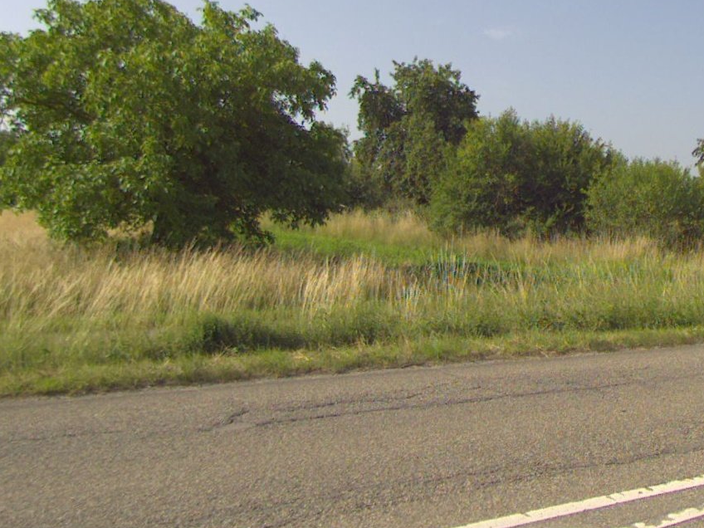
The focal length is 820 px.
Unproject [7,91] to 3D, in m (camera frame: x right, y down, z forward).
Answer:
(-8.37, -4.09, 21.15)

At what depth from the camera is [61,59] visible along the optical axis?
73.0 ft

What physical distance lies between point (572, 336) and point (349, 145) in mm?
41200

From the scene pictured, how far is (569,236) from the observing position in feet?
108

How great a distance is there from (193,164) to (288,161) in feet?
10.6

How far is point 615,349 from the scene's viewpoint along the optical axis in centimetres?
896

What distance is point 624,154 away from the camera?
103 feet

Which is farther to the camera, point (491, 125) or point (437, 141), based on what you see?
point (437, 141)

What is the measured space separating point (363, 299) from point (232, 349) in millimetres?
2378

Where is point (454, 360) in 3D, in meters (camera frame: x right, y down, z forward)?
(1.05, 0.94, 8.29)

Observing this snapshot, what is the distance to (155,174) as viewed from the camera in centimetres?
1864

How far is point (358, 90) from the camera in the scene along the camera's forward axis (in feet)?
179

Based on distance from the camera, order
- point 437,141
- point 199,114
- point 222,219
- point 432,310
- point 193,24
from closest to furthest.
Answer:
point 432,310, point 199,114, point 193,24, point 222,219, point 437,141

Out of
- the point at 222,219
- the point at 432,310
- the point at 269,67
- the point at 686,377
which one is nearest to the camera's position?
the point at 686,377

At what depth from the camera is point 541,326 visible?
31.6 ft

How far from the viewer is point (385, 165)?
171ft

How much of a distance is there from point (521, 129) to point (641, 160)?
5.92 meters

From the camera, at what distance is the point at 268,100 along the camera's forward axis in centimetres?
2194

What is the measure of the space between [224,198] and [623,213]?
52.1 ft

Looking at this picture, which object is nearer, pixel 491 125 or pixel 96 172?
pixel 96 172

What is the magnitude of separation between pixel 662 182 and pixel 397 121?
25.6 metres

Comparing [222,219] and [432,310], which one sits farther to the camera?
[222,219]

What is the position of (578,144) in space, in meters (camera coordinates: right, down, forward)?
(10.23, -5.19, 35.83)
